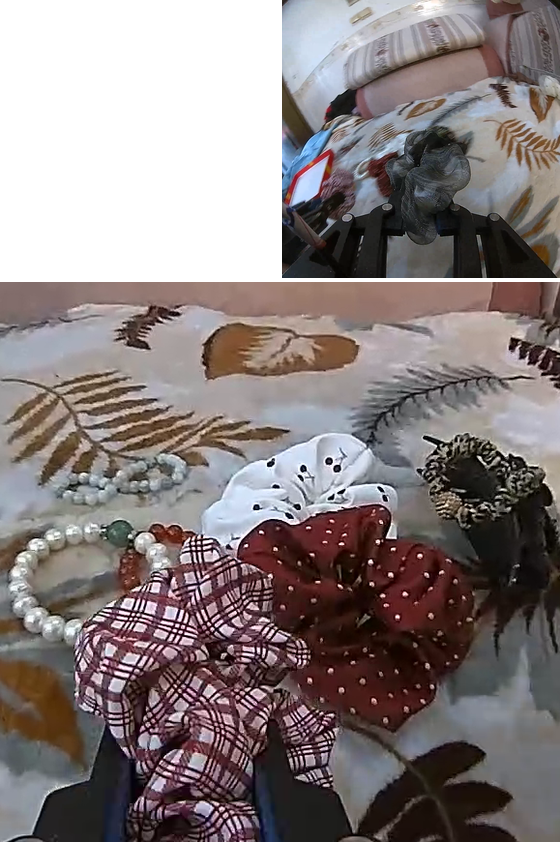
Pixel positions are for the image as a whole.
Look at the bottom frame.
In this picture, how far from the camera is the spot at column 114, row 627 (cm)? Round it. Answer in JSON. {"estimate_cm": 11}
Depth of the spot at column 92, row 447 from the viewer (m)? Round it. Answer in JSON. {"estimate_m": 0.31}
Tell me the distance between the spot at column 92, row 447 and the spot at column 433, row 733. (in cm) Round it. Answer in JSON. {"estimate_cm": 23}
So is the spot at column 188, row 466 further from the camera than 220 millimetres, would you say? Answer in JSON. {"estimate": true}
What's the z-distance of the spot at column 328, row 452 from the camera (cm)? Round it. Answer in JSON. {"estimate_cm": 27}
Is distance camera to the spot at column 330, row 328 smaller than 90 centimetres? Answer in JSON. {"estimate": true}
